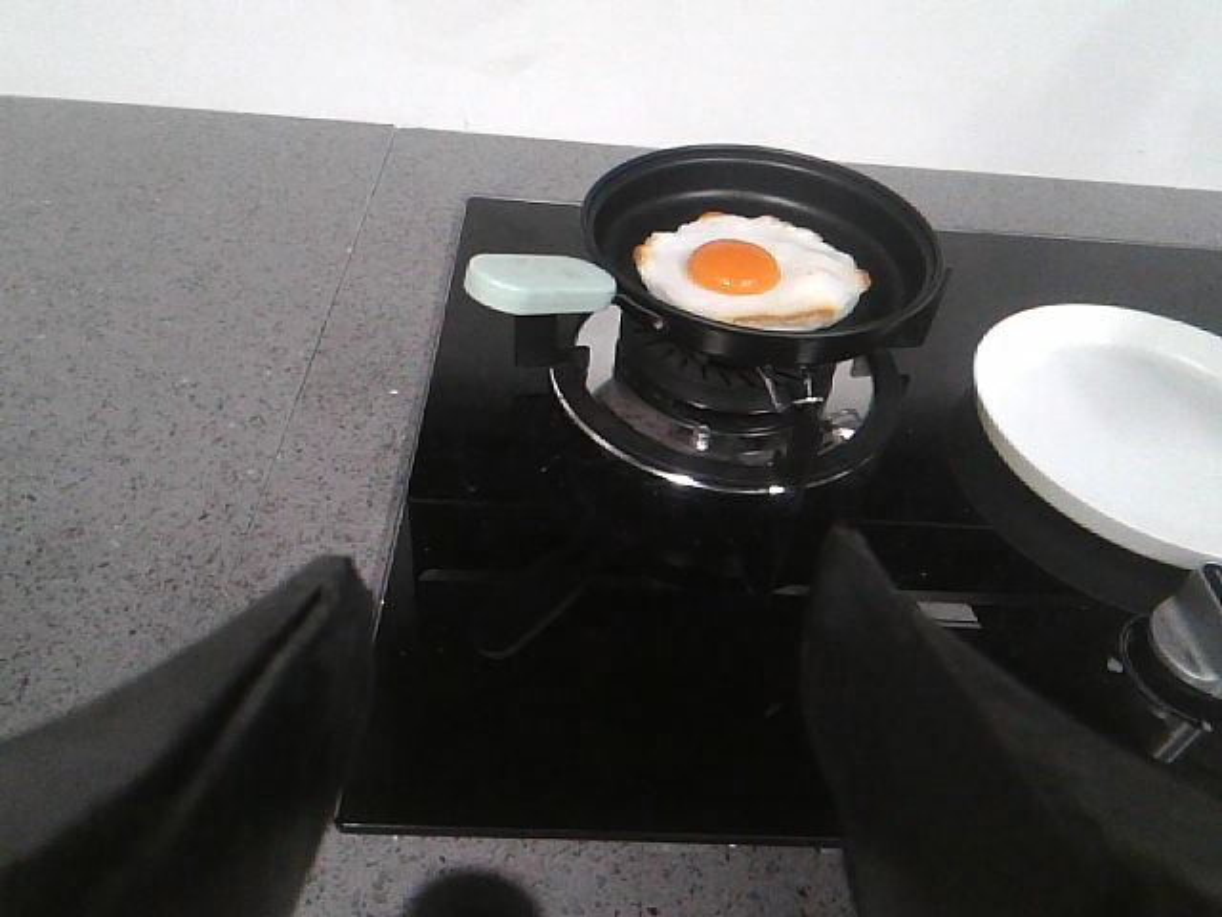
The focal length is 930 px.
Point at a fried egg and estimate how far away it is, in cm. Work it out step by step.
Pixel: (760, 272)
Edges: (637, 249), (864, 290)
Size in pixels = √((864 - 637)² + (290 - 249)²) = 231 px
True size ≈ 10.5 cm
Depth = focal length × true size / size in pixels = 930 × 10.5 / 231 = 42.3 cm
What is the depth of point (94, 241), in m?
0.531
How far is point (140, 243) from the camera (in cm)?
53.4
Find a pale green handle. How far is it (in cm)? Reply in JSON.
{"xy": [520, 285], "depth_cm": 32.7}
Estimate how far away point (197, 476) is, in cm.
40.5
